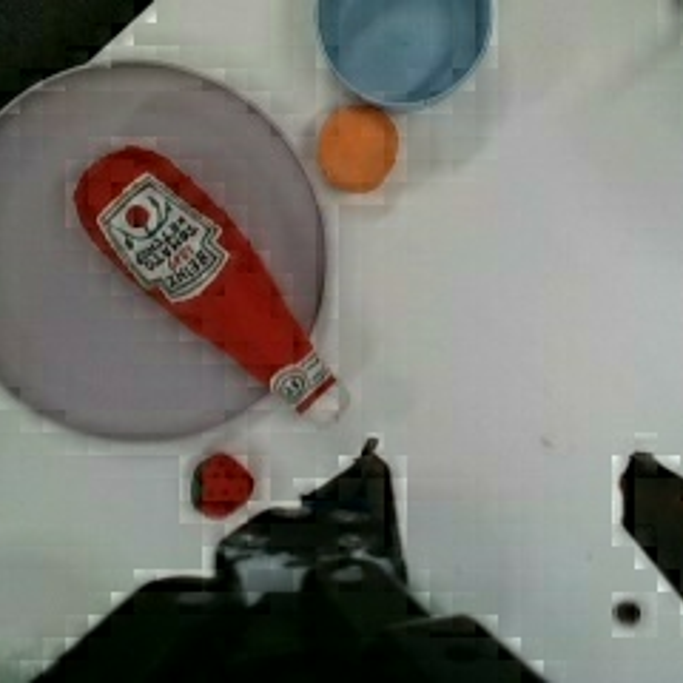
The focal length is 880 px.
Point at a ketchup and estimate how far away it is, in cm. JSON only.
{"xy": [169, 237], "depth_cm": 54.3}
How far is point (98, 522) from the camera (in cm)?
58.9
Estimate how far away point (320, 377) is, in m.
0.563
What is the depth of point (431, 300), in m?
0.597
